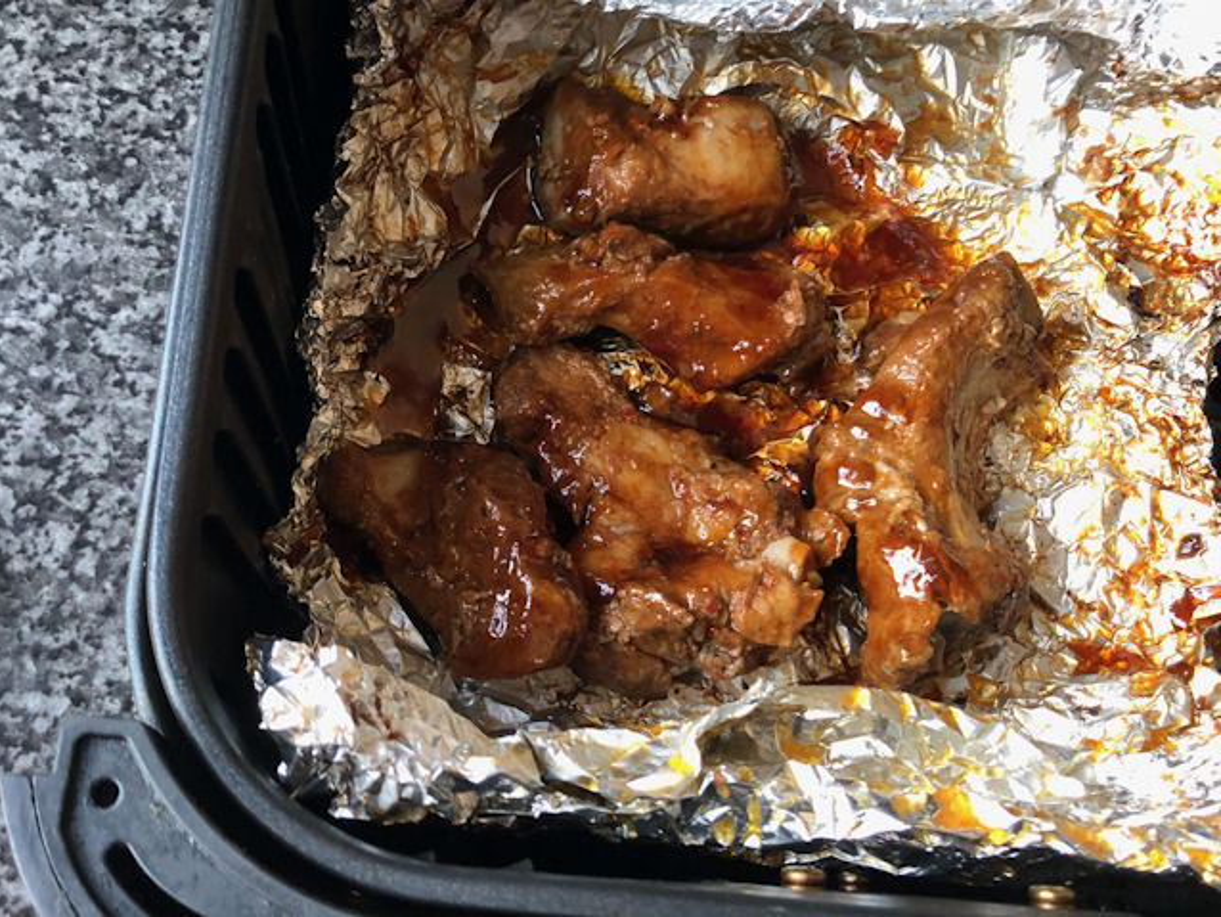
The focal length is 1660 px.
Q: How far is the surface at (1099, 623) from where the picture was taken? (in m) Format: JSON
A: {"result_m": 0.356}
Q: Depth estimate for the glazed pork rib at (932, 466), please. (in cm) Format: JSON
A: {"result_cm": 34.3}
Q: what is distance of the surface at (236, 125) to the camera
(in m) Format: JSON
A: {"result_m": 0.316}
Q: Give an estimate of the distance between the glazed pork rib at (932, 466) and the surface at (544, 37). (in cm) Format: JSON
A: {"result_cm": 13.1}
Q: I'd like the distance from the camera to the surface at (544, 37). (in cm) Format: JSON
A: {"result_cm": 38.1}
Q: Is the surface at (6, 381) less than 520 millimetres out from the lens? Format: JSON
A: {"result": true}
